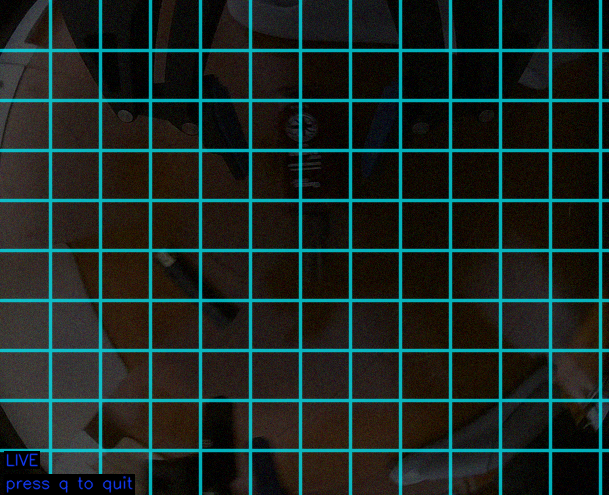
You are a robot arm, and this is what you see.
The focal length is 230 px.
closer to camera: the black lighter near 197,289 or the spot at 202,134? spot at 202,134
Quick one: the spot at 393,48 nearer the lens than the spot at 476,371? Yes.
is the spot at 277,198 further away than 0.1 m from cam Yes.
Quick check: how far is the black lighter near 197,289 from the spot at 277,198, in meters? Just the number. 0.093
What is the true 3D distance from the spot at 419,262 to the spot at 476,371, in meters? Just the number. 0.164
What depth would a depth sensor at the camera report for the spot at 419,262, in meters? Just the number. 0.155
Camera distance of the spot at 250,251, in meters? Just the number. 0.164
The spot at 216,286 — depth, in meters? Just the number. 0.171
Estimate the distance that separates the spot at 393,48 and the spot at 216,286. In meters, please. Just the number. 0.231
